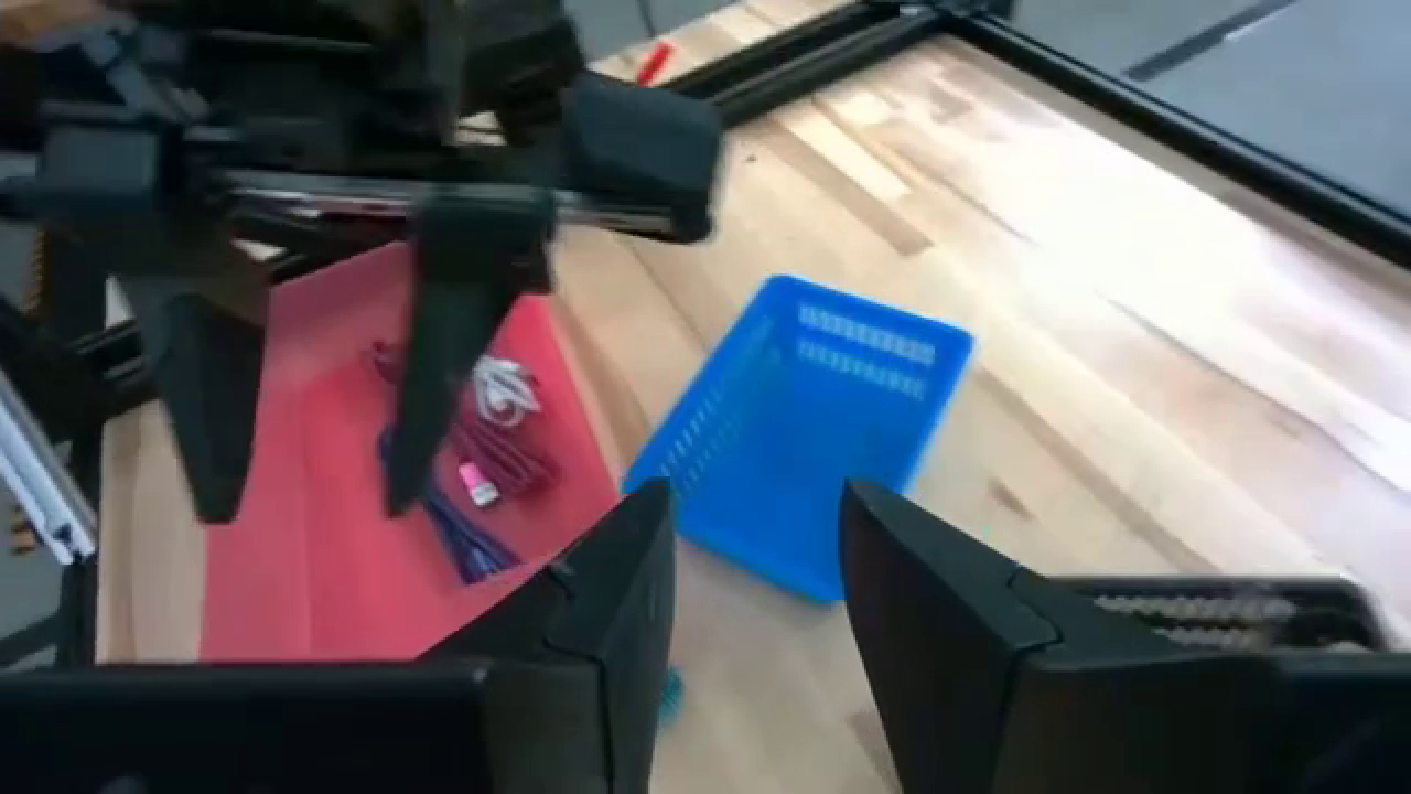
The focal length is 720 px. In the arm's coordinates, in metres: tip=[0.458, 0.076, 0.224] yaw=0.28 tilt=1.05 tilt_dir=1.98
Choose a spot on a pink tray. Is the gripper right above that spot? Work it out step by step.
Pink tray: at (336, 587)
Spot straight below the gripper: below the image
Offset right in the image ≈ -0.258 m
Offset up in the image ≈ 0.103 m
Image right, in the arm's axes = (cos(yaw), sin(yaw)) = (cos(0.28), sin(0.28)) = (0.961, 0.276)
Image up, in the arm's axes = (-sin(yaw), cos(yaw)) = (-0.276, 0.961)
Move = offset right * image right + offset up * image up = -0.258 * (0.961, 0.276) + 0.103 * (-0.276, 0.961) = (-0.276, 0.028) m
Target = tip + move = (0.458, 0.076) + (-0.276, 0.028) = (0.182, 0.104) m
Distance to move = sqrt((-0.276)^2 + 0.028^2) = 0.277 m
Lined up (within 0.02 m)? 0.277 >= 0.02, so no
